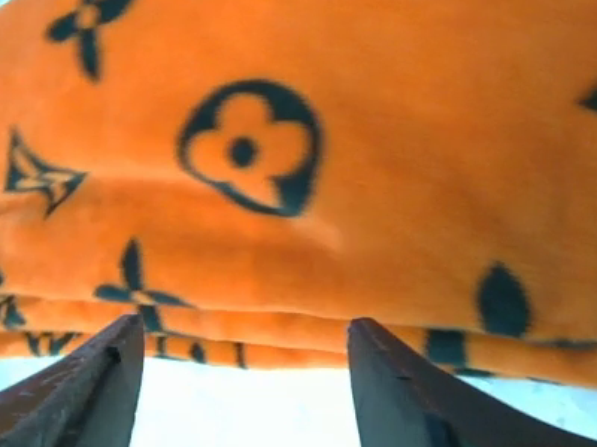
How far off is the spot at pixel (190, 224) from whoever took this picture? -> 23.6 cm
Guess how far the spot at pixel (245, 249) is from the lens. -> 22.0 cm
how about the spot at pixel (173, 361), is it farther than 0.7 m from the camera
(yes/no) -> no
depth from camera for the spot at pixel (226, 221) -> 22.6 cm
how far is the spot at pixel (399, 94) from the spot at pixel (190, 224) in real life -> 10.3 cm
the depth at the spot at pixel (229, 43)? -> 20.5 cm
